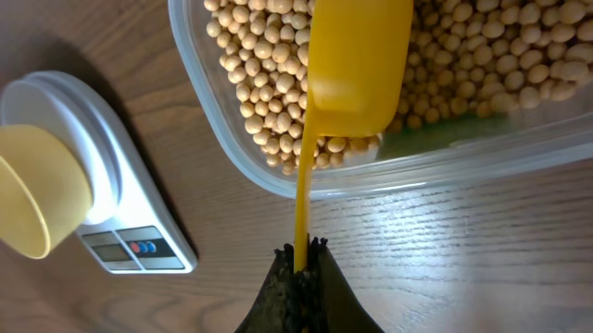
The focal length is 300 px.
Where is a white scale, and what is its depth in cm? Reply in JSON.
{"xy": [128, 232], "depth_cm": 29.8}
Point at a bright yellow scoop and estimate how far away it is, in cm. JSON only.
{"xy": [361, 28], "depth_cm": 9.7}
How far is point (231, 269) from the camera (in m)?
0.287
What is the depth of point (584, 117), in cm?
8.8
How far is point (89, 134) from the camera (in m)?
0.238
